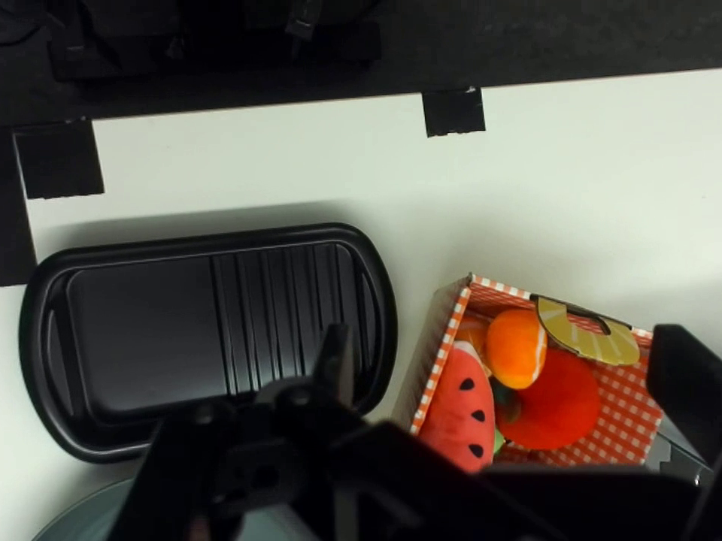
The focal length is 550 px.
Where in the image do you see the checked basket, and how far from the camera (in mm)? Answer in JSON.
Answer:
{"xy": [617, 428], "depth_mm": 398}

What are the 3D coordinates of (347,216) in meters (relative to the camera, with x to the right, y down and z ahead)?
(-0.010, -0.043, 0.434)

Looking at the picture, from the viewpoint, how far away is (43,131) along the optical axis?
1.292ft

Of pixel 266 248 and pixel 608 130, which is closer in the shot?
pixel 266 248

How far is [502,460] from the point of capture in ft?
1.491

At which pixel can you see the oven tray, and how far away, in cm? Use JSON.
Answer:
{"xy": [149, 339], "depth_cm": 42.3}

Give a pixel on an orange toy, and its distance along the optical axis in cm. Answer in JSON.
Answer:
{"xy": [514, 349], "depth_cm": 37.3}

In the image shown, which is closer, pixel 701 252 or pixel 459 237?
pixel 459 237

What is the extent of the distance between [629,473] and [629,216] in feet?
1.412

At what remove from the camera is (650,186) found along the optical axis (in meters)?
0.470

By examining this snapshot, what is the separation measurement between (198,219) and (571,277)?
311 millimetres

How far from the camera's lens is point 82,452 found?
1.310 feet

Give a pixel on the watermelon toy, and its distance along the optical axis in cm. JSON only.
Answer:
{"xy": [463, 413], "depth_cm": 35.6}

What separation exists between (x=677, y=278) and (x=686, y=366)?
16.13 inches

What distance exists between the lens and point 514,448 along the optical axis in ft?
1.531

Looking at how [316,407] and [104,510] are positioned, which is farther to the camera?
[104,510]

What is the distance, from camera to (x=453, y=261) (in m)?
0.452

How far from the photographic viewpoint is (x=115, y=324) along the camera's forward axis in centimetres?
41.7

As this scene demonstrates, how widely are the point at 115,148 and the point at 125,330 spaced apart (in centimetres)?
13.3

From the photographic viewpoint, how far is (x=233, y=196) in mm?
419

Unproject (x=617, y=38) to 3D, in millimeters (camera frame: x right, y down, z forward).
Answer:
(227, -205, 476)
